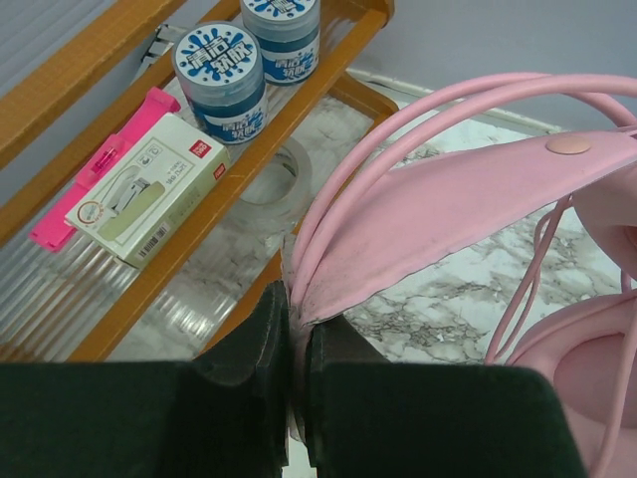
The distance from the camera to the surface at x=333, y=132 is 0.523m.
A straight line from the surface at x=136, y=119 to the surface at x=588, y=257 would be 0.526m long.
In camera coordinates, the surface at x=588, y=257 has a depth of 0.480m.
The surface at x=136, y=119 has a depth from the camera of 0.327m.
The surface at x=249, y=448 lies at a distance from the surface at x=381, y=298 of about 0.403m.
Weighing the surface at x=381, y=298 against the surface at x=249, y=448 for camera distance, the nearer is the surface at x=249, y=448.
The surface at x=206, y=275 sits 0.453m from the camera.
